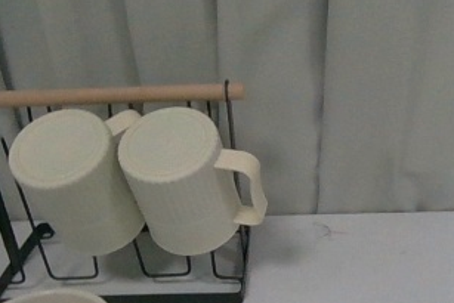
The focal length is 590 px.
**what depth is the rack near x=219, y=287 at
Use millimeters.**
Estimated at 530 mm.

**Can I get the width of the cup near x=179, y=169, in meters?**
Maybe 0.088 m.

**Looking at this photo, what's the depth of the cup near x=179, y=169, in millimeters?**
I'd estimate 415 mm.

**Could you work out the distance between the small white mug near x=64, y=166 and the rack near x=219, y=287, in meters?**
Around 0.178 m.

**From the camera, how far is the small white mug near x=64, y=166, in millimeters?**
Roughly 419 mm from the viewpoint.

